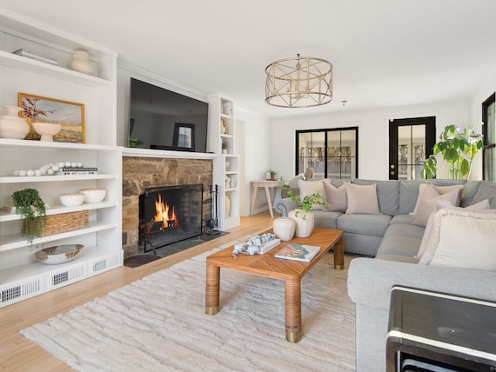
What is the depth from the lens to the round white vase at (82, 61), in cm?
284.8
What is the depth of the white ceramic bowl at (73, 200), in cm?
269.9
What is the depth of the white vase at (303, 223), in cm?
265.8
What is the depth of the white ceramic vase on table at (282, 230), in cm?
255.3
